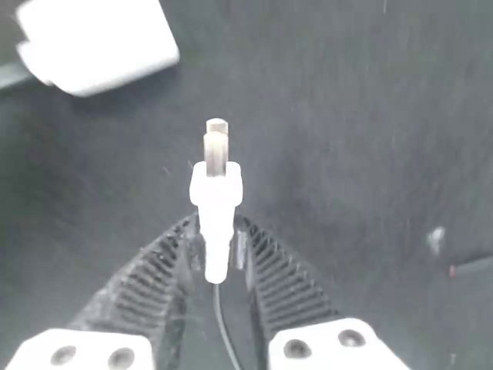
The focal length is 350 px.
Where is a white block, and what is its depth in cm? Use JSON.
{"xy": [95, 42], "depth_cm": 12.9}
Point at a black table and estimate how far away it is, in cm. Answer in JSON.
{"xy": [369, 115], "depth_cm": 16.2}
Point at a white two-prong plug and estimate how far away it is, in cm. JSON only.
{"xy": [216, 190], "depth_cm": 11.1}
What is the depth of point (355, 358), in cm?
7.0
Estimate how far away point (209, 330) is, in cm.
17.0
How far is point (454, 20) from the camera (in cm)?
15.9
